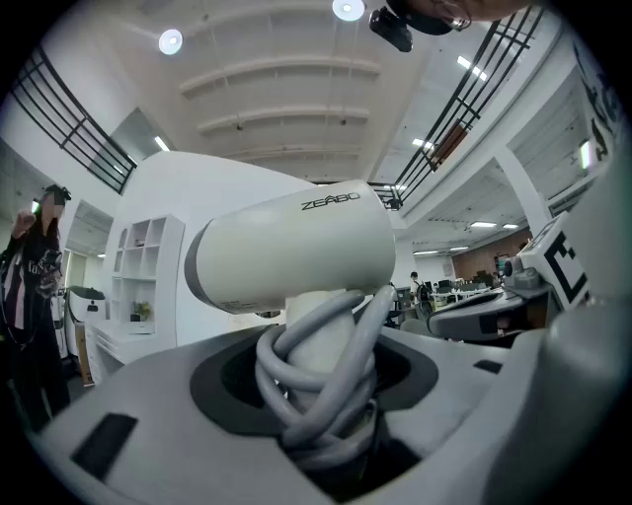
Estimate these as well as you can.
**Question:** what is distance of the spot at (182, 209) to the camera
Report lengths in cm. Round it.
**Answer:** Roughly 140 centimetres

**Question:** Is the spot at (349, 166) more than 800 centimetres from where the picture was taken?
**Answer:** No

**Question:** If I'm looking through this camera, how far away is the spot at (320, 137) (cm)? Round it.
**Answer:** Roughly 425 centimetres

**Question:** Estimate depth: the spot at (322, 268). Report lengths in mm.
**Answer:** Roughly 89 millimetres

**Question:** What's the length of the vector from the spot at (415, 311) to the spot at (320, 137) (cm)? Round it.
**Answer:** Roughly 610 centimetres

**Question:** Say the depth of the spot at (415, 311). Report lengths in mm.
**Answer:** Roughly 3537 millimetres

